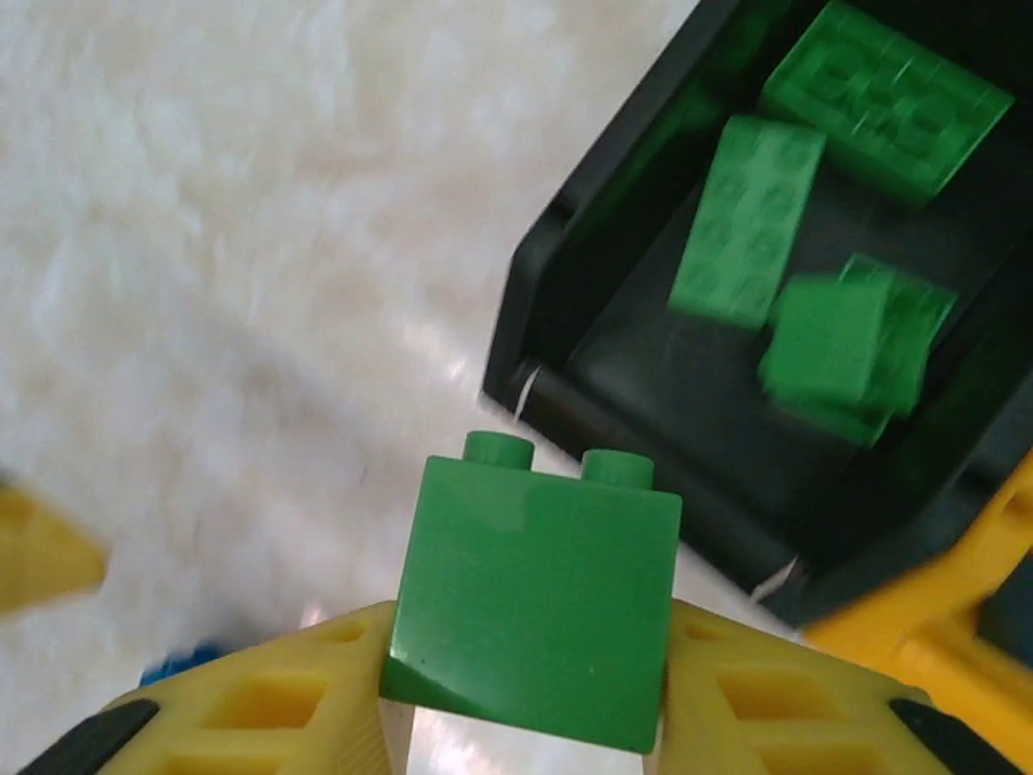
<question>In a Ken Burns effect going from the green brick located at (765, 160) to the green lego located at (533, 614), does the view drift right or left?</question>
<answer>left</answer>
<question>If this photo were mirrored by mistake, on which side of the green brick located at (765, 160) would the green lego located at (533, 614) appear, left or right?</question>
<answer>right</answer>
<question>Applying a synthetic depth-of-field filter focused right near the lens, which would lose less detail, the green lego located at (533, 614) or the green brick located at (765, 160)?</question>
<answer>the green lego</answer>
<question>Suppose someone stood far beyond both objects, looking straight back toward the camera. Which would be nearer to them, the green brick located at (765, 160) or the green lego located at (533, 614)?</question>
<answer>the green brick</answer>
